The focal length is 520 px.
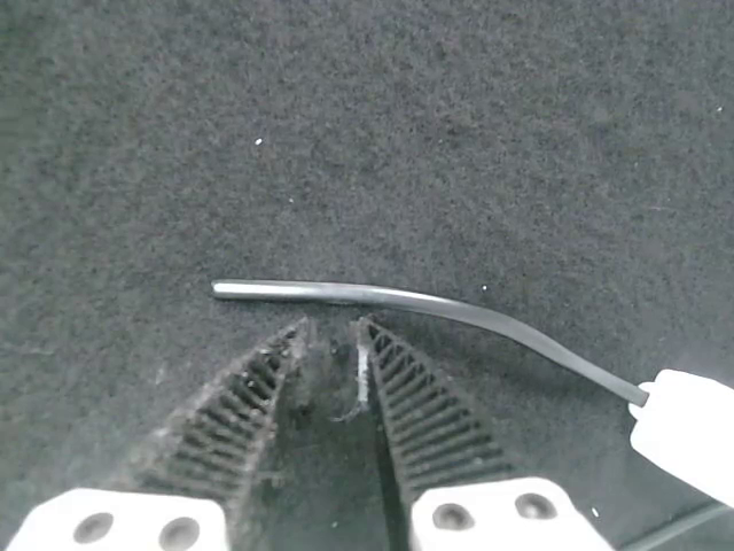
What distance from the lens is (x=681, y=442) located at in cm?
16.4

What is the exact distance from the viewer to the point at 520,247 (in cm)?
15.2

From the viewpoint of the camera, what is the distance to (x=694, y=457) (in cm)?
16.5

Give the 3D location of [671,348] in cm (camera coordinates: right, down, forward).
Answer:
(10.0, 2.6, 16.8)

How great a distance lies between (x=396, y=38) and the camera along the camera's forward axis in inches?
5.56

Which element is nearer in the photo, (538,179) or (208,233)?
(208,233)

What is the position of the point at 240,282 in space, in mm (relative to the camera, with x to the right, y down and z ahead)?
(-30, 4, 128)

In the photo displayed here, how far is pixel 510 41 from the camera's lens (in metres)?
0.152

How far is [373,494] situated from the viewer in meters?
0.139

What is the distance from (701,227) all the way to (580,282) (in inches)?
2.00

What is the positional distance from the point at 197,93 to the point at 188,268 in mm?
42

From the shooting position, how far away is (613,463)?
16.2 cm

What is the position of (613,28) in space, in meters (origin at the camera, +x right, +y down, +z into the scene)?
(0.078, -0.074, 0.162)

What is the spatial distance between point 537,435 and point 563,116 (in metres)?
0.095

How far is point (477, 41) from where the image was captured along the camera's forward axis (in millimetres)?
148

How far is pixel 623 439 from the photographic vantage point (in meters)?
0.163

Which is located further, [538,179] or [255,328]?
[538,179]

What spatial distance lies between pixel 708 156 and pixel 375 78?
117mm

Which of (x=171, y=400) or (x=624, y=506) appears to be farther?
(x=624, y=506)

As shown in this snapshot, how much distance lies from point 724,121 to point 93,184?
0.194 metres

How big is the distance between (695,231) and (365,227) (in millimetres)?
113
